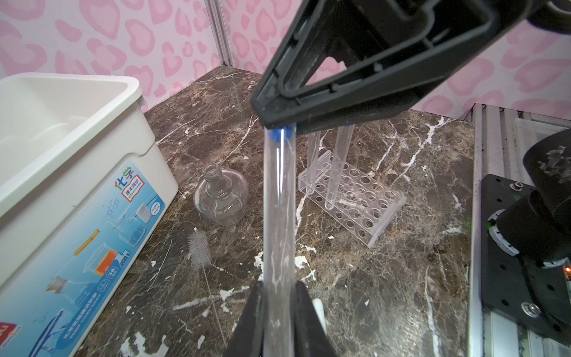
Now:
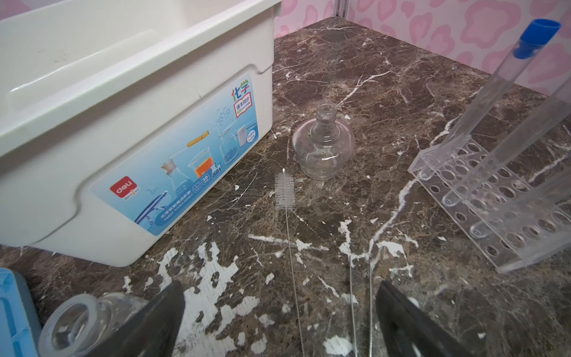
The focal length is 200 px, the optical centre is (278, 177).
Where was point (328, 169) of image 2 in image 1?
[234, 214]
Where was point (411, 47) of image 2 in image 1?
hidden
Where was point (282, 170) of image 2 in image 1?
[194, 229]
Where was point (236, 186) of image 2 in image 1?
[153, 262]
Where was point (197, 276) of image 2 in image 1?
out of view
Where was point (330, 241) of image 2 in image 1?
[249, 278]
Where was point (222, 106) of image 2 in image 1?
[107, 200]
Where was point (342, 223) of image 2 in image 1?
[256, 257]
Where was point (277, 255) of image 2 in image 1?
[205, 315]
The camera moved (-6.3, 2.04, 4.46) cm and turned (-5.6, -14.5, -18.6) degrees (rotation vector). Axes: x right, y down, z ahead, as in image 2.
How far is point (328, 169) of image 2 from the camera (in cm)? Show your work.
In image 1: (234, 214)
Lens distortion: small
With the camera's turn undone = (234, 214) rotated by (5.6, 14.5, 18.6) degrees = (279, 186)
Parallax in x = 279 - 328 = -49 px
Pixels from centre = 279 - 278 = 1 px
Depth = (focal length · move right - pixels from centre · move ahead) / parallax = (200 · (-6.3) - 1 · 4.46) / (-49) = (-1260 - 4.46) / (-49) = -1264.46 / (-49) = 25.8 cm
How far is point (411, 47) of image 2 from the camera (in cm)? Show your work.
In image 1: hidden, so can't triangulate
Estimated depth ≈ 46.2 cm
